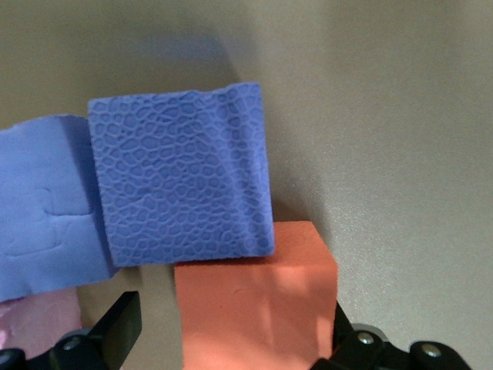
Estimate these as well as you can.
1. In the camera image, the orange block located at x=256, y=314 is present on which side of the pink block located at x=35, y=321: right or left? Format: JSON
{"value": "right"}
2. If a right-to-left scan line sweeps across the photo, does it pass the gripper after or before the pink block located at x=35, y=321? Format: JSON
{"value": "before"}
